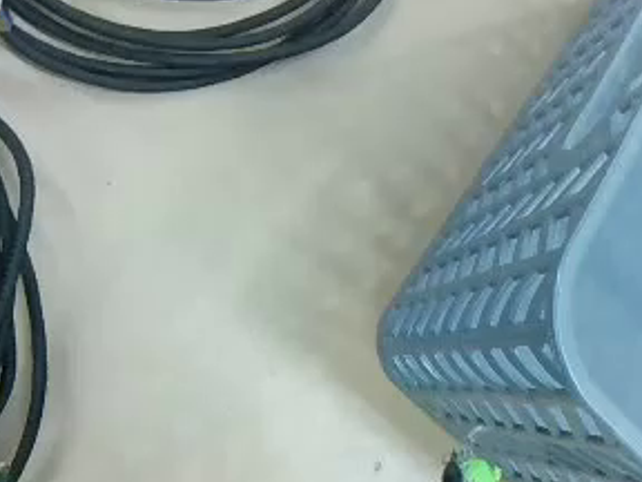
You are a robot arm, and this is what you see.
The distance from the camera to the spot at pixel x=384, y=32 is 29 cm.
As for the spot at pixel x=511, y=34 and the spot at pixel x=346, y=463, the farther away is the spot at pixel x=511, y=34.
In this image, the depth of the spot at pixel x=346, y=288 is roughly 27 cm.
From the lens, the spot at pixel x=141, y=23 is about 26 cm away.
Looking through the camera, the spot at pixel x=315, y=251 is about 27 cm away.
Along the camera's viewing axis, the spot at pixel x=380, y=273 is 28 cm out.
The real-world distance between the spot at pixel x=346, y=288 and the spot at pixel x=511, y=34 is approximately 12 cm.
